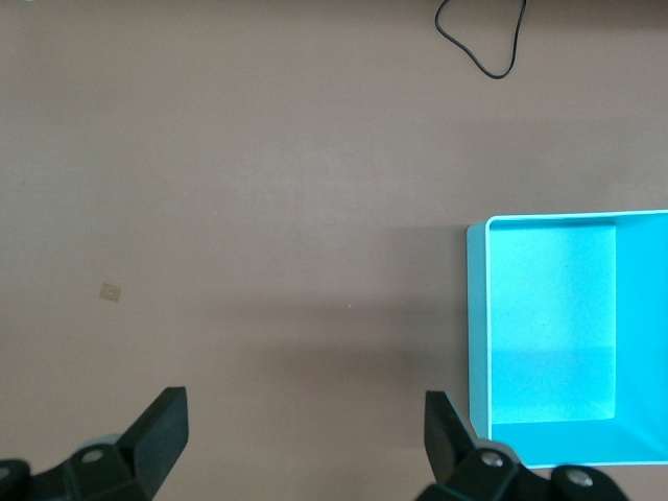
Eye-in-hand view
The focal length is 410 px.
**Question:** What distance separates the spot at (231, 412) from the camera?
**Answer:** 60 cm

**Question:** depth from camera for the spot at (184, 78)
**Answer:** 58 cm

**Question:** Which sits in front relative to the camera, the spot at (157, 408) or the spot at (174, 162)?
**Answer:** the spot at (157, 408)

